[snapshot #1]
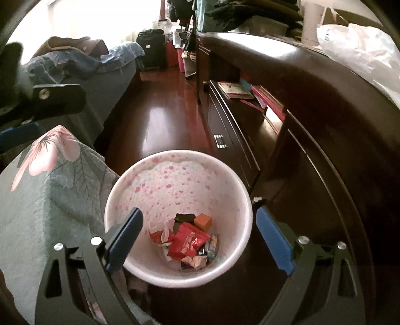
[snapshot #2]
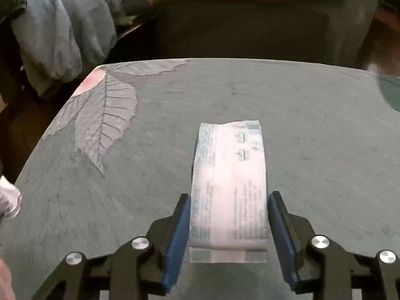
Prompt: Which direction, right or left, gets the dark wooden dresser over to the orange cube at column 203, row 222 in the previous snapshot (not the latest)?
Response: left

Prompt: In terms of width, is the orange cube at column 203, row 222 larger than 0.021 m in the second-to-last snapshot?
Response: yep

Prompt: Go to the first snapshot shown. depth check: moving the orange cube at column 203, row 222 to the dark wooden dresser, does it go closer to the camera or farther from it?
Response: closer

